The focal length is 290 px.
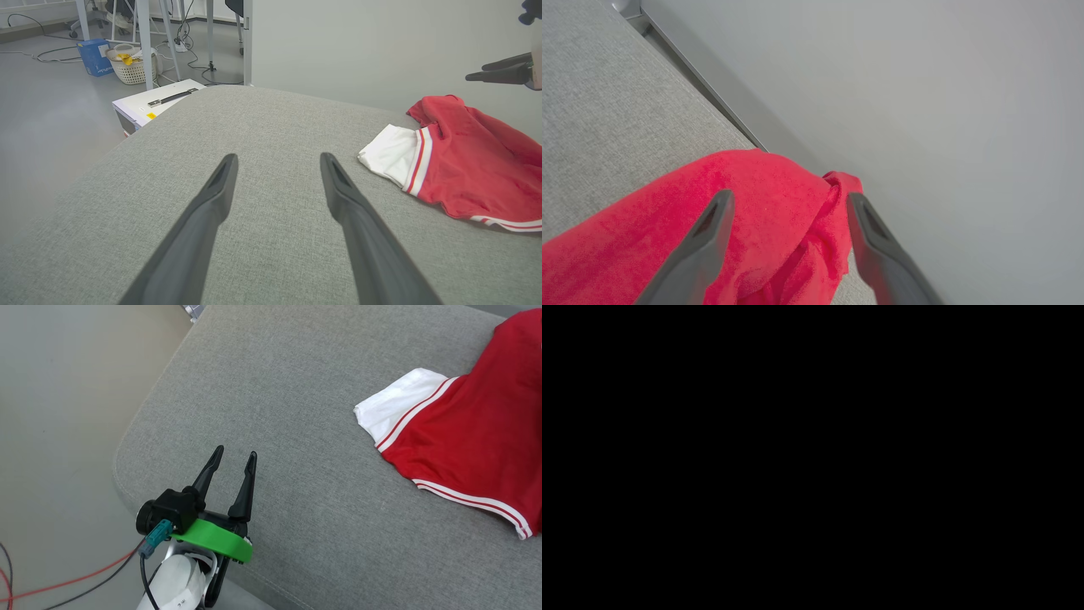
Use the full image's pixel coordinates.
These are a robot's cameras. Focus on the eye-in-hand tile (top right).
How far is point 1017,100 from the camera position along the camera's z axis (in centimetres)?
22.4

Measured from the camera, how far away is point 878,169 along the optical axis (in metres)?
0.35

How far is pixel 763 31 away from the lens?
36.2 cm

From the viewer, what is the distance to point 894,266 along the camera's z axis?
7.6 cm

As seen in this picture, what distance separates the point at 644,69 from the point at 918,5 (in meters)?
0.21

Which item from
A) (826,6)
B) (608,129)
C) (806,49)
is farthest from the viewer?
(806,49)

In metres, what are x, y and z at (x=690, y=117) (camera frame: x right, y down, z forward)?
(-0.085, -0.024, 0.190)

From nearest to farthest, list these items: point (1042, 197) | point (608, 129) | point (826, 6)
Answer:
point (608, 129) < point (1042, 197) < point (826, 6)

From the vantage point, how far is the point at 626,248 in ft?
0.41

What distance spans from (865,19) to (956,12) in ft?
0.25

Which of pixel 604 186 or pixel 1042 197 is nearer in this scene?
pixel 604 186

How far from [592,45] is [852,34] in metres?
0.22

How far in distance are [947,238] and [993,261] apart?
0.05 metres

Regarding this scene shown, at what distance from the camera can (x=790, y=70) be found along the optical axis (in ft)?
1.20

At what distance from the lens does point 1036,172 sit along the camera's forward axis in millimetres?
238

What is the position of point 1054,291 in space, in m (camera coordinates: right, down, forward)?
(0.224, 0.129, 0.272)

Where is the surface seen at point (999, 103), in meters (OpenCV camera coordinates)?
(0.141, -0.036, 0.233)

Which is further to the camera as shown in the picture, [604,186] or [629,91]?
[629,91]

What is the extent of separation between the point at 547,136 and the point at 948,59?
0.908ft

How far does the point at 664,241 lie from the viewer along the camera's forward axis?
0.13m

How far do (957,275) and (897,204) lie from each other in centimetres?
10.8

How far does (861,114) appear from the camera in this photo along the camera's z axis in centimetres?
32.4

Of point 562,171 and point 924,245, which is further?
point 924,245
